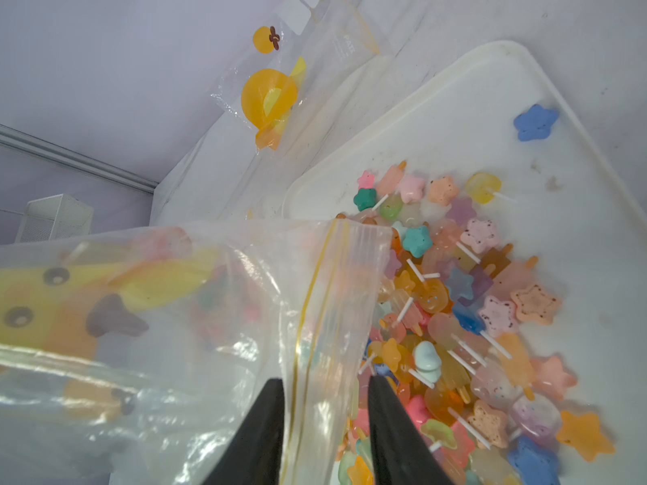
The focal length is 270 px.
Looking through the camera, point (389, 66) is about 297 millimetres away.
Looking through the camera, point (574, 163) is about 172 millimetres away.
Looking through the camera, point (471, 370) is about 175 millimetres away.
